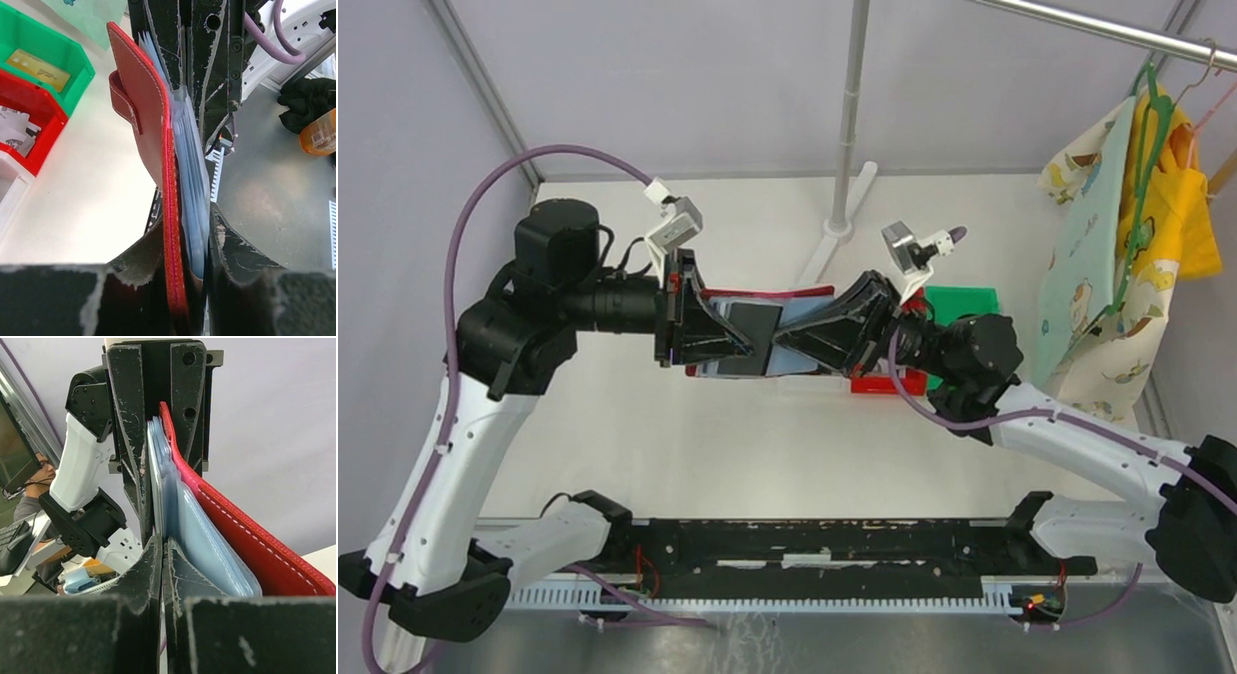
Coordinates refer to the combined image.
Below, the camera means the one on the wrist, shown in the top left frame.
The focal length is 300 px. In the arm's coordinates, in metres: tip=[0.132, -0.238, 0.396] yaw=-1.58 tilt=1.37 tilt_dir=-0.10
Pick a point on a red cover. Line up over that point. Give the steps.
Red cover: pixel (140, 92)
Going straight down, the gripper lands at: (84, 284)
Offset right in the picture: about -0.036 m, ignoring height (the point only appears right of the landing spot because of the viewpoint)
Offset up in the picture: about 0.045 m
Picture right, in the arm's axes = (cos(yaw), sin(yaw)) = (cos(-1.58), sin(-1.58)) = (-0.009, -1.000)
Picture up, in the arm's axes = (-sin(yaw), cos(yaw)) = (1.000, -0.009)
Move = offset right * picture right + offset up * picture up = -0.036 * (-0.009, -1.000) + 0.045 * (1.000, -0.009) = (0.045, 0.036) m
Goal = tip + move = (0.132, -0.238) + (0.045, 0.036) = (0.177, -0.202) m
Length of the move = sqrt(0.045^2 + 0.036^2) = 0.058 m
Lined up to begin with (within 0.02 m)? 0.058 >= 0.02, so no
